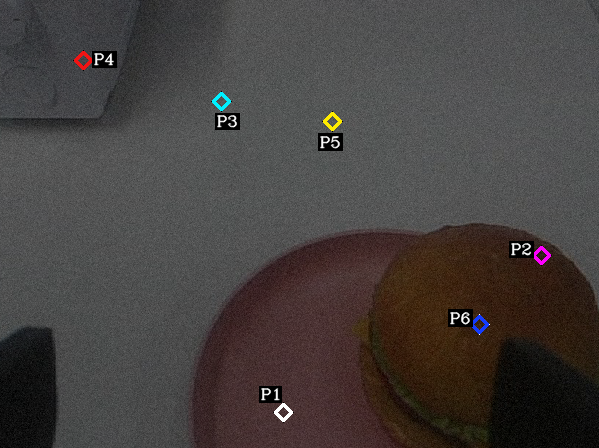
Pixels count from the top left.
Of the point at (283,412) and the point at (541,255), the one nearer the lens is the point at (541,255).
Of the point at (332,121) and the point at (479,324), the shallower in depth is the point at (479,324).
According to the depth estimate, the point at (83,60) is 48.7 cm from the camera.
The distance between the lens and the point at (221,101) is 56.1 cm.
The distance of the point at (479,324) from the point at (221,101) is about 32.1 cm.
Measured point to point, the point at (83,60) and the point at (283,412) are 27.1 cm apart.
